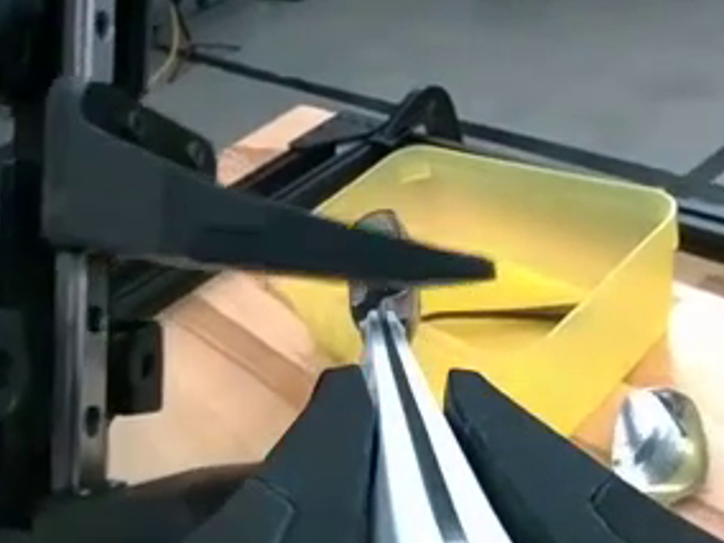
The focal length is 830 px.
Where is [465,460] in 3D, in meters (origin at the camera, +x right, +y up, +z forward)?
(0.010, -0.018, 0.081)

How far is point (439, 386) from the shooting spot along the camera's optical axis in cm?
36.2

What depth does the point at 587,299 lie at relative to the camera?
34.1 centimetres

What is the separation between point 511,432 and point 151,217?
0.270 feet

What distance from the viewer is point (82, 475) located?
16.2 cm

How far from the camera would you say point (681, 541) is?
6.6cm

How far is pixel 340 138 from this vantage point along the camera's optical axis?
0.657 meters

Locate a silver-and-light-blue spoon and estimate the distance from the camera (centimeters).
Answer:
(398, 447), 8.4 centimeters

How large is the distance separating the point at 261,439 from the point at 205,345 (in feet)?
0.350

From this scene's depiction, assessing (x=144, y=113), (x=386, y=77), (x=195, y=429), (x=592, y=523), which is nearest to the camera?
(x=592, y=523)

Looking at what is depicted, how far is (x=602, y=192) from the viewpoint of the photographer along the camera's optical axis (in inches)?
15.90

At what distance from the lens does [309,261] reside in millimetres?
145

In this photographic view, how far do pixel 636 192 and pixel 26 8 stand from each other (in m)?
0.305

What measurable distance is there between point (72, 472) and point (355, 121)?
1.768 ft

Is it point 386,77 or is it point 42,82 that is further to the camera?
point 386,77

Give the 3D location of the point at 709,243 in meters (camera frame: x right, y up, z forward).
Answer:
(0.181, 0.015, 0.437)

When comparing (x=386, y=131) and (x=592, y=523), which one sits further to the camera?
(x=386, y=131)

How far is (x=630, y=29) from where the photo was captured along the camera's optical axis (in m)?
2.793
